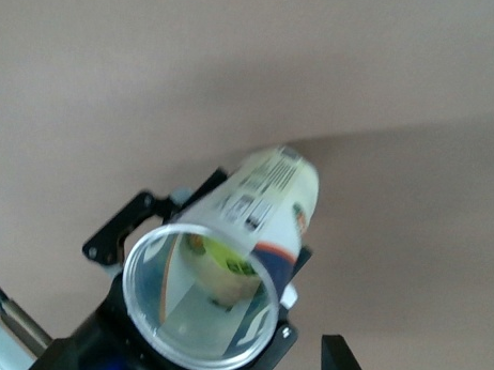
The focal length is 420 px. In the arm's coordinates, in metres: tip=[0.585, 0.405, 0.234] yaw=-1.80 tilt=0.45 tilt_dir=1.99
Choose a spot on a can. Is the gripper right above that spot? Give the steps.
Can: at (206, 277)
Where the gripper would land: (251, 259)
Error right in the picture: about -0.024 m
Error up in the picture: about -0.014 m
Picture right, in the arm's axes = (cos(yaw), sin(yaw)) = (cos(-1.80), sin(-1.80)) = (-0.227, -0.974)
Picture up, in the arm's axes = (-sin(yaw), cos(yaw)) = (0.974, -0.227)
Move = error right * picture right + error up * picture up = -0.024 * (-0.227, -0.974) + (-0.014) * (0.974, -0.227) = (-0.008, 0.027) m
Goal = tip + move = (0.585, 0.405) + (-0.008, 0.027) = (0.577, 0.432) m
Distance to move = sqrt((-0.008)^2 + 0.027^2) = 0.028 m
Lined up (within 0.02 m)? 0.028 >= 0.02, so no
